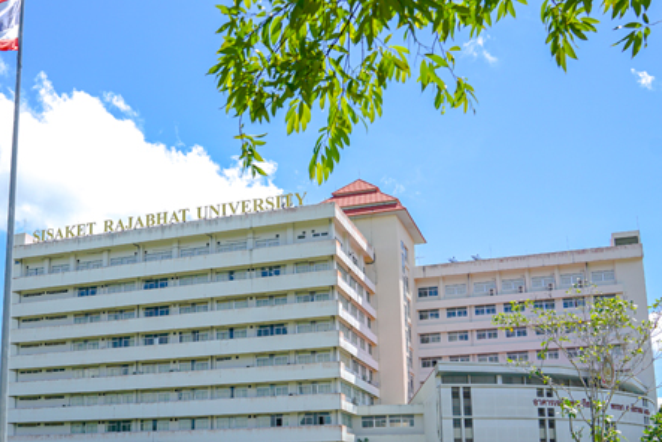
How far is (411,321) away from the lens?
73794mm

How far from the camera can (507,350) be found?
229 ft

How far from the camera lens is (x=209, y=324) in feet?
195

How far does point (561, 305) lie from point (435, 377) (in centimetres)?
2313

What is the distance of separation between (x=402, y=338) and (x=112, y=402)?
2464 cm

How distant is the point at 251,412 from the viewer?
2223 inches

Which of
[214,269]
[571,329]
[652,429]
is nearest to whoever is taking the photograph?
[571,329]

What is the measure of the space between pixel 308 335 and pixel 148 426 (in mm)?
14922

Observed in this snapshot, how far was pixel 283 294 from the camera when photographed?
59670mm

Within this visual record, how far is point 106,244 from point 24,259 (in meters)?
8.88

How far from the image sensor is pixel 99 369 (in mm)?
62015

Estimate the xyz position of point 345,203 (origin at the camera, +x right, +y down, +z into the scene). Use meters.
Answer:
(1.37, -1.59, 72.11)

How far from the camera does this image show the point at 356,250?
65182 millimetres

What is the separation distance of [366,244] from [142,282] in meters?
19.2

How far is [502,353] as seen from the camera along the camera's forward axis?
70.0m

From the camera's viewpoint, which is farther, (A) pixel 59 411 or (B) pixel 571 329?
(A) pixel 59 411

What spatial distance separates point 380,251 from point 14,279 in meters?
32.2

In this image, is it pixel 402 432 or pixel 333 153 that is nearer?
pixel 333 153

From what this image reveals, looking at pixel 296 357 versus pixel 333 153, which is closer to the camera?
pixel 333 153

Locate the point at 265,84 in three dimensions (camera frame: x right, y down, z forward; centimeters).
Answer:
(-68, -140, 795)

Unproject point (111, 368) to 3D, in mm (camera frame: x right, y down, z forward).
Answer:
(-17802, 11931, 61813)

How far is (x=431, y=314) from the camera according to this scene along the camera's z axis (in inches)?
2931

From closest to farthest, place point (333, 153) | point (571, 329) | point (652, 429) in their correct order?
1. point (333, 153)
2. point (571, 329)
3. point (652, 429)
